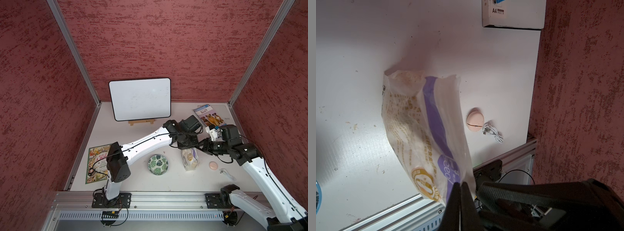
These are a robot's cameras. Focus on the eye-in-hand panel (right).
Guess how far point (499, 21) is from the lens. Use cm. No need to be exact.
Roughly 30 cm from the viewpoint.

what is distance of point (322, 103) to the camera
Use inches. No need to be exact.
About 7 in.

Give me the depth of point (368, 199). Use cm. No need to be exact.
About 24 cm from the camera.

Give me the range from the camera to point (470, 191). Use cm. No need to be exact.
Its depth is about 10 cm.

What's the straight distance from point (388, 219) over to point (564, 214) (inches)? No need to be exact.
Somewhere around 13 in.

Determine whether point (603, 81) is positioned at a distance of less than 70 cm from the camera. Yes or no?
Yes.

